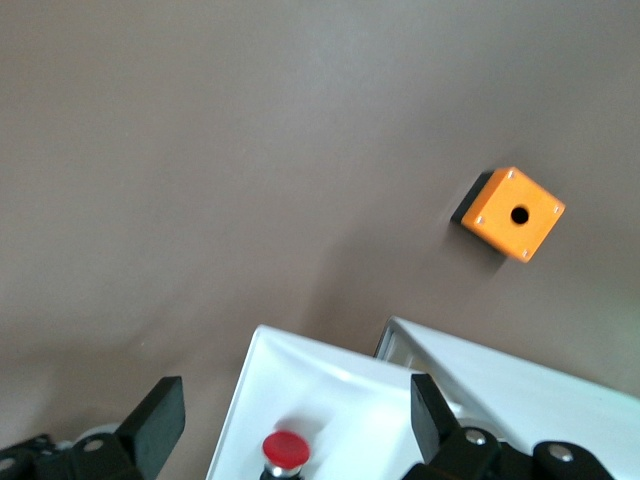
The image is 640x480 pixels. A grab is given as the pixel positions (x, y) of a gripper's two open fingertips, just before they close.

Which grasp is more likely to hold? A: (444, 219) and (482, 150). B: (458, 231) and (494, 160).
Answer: B

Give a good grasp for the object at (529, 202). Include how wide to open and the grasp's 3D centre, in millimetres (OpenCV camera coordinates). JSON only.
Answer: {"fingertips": [[458, 229], [502, 164]], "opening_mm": 87, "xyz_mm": [178, -50, 435]}

